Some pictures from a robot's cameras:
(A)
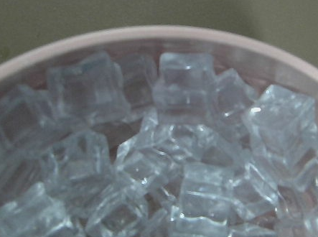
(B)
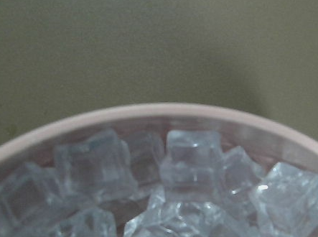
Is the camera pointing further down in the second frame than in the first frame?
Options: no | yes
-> no
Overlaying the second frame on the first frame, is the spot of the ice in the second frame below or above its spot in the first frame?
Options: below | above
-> below
